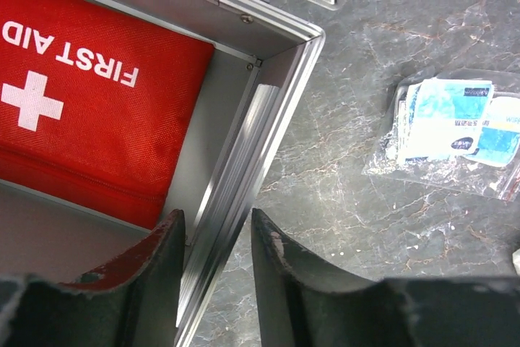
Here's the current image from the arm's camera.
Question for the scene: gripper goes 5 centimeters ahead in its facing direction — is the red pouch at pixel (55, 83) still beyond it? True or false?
true

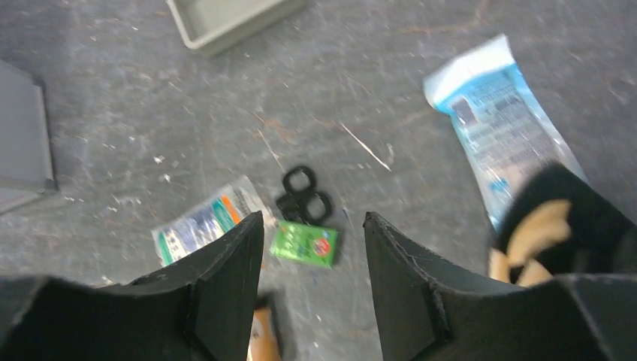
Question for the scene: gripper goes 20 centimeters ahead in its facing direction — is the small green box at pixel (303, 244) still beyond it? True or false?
false

